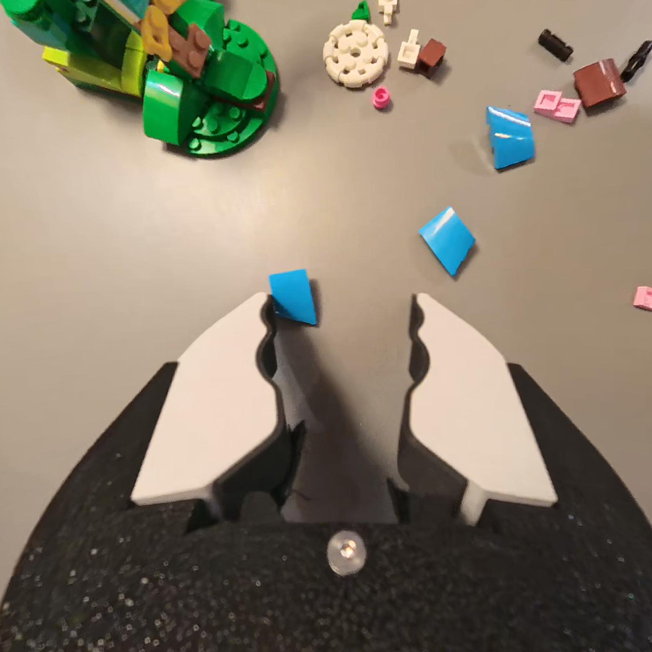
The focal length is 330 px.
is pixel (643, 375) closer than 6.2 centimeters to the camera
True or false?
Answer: False
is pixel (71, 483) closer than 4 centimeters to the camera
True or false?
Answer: False
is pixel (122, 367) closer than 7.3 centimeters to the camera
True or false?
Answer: False
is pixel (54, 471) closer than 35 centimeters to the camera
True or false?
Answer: True
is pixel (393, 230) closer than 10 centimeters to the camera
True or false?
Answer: False
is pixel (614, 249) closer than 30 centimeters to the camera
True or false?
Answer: True
